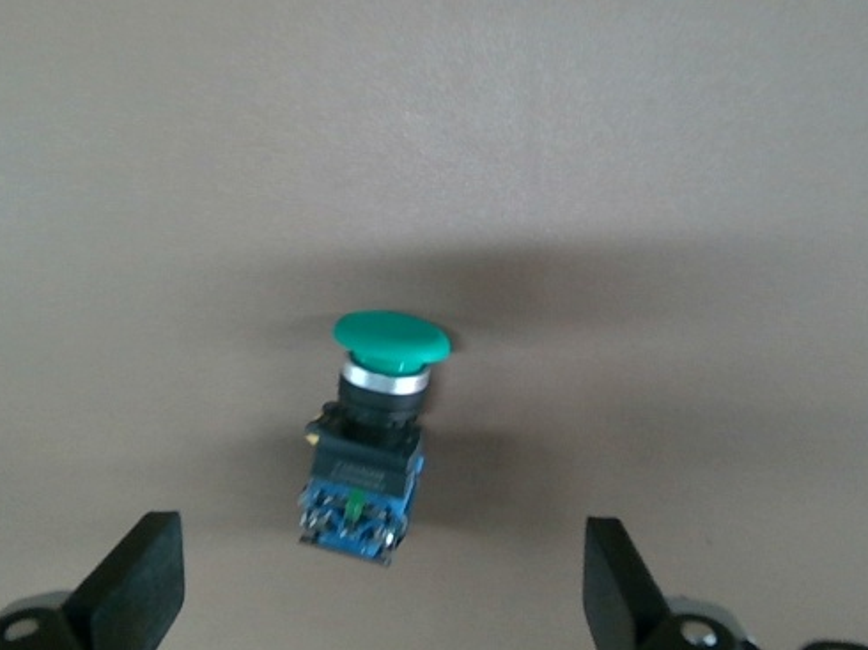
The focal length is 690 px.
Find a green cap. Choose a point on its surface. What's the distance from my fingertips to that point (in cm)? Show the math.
Where the fingertips would meet: pixel (389, 533), depth ≈ 16.4 cm
Green cap: pixel (388, 342), depth ≈ 21.4 cm
Ahead = object depth - fingertip depth = 21.4 - 16.4 = 5.0 cm
Right of the fingertips ≈ -0.4 cm
Down from the fingertips ≈ -4.2 cm
Straight-line distance = √(ahead² + right² + down²) = √(5.0² + (-0.4)² + (-4.2)²) = 6.5 cm
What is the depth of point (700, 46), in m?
0.222
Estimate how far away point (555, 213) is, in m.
0.234
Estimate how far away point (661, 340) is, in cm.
23.5
